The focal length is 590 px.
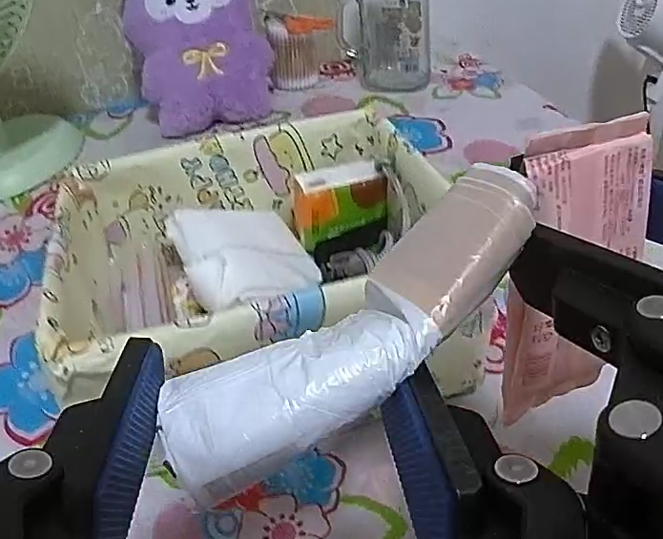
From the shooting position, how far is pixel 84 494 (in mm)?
73

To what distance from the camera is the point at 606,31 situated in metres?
0.824

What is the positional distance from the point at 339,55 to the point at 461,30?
0.193 meters

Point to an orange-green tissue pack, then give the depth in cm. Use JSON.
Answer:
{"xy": [339, 204], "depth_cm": 32.2}

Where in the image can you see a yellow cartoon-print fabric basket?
[110,347]

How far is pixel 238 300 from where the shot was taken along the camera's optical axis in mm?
269

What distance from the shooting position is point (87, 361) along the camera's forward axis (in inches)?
8.02

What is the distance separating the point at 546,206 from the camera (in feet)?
0.421

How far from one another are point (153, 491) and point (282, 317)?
121 mm

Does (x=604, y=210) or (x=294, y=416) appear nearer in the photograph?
(x=294, y=416)

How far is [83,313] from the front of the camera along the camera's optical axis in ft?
0.858

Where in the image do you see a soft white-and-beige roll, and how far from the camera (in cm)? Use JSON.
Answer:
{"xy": [339, 347], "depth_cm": 11.0}

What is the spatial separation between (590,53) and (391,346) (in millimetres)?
911

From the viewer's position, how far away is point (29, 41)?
0.578 metres

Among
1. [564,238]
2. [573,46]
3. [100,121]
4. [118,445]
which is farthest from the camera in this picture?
[573,46]

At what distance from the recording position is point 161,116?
55.6cm

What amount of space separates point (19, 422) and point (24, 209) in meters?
0.254

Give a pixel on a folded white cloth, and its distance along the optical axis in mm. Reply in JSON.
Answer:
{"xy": [243, 252], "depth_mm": 292}

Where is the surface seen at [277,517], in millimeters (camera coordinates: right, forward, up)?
(-22, 253, -115)

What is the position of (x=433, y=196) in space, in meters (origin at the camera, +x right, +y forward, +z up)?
(0.051, 0.286, 0.035)
